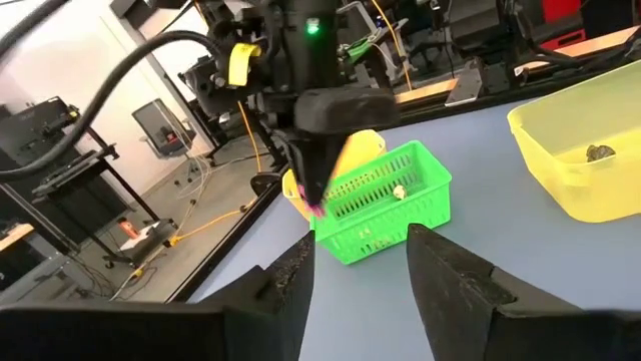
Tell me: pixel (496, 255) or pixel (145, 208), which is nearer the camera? pixel (496, 255)
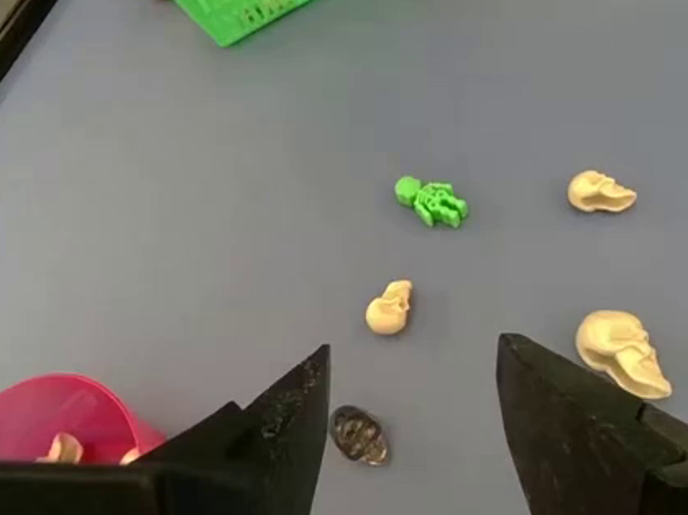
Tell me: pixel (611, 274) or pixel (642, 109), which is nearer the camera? pixel (611, 274)
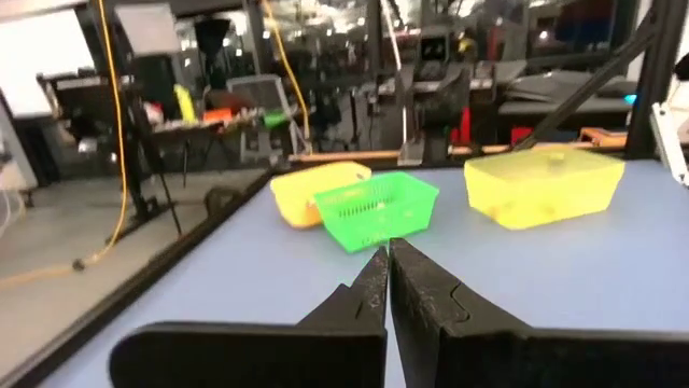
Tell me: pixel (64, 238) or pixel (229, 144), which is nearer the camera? pixel (64, 238)
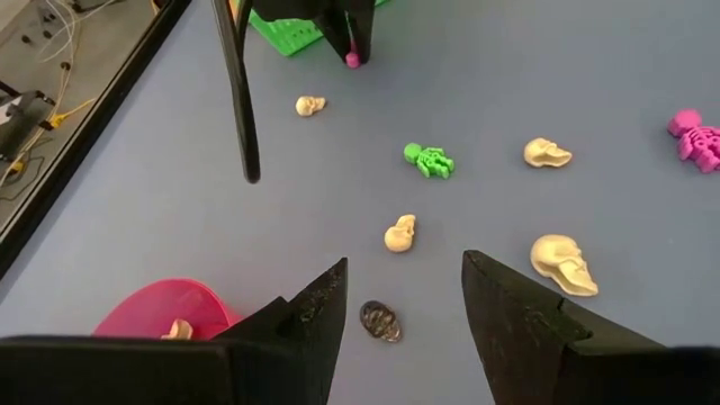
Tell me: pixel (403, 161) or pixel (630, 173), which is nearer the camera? pixel (630, 173)
